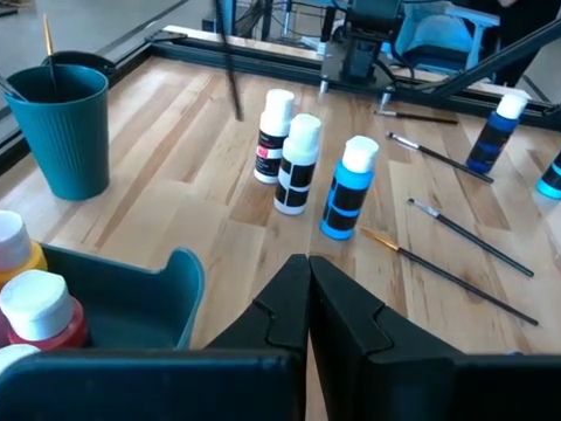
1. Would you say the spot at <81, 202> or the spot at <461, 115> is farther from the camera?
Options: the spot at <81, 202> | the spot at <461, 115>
the spot at <461, 115>
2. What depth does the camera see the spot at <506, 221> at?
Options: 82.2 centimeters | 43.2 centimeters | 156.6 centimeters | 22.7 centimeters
43.2 centimeters
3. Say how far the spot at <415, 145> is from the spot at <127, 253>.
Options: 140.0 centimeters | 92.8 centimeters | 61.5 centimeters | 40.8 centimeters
40.8 centimeters
